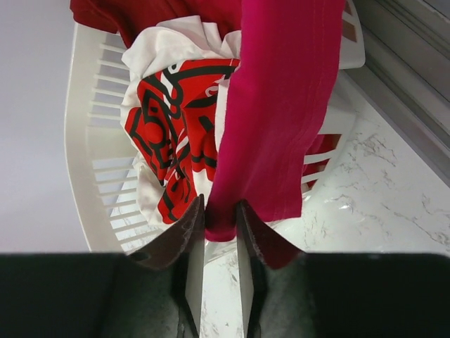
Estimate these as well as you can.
Can you see if the cloth at <282, 84> is left of the fingertips? Answer yes or no.
Answer:
No
how far till the fingertips are even with the cloth at <282, 84>
Roughly is fine.
Answer:
2 centimetres
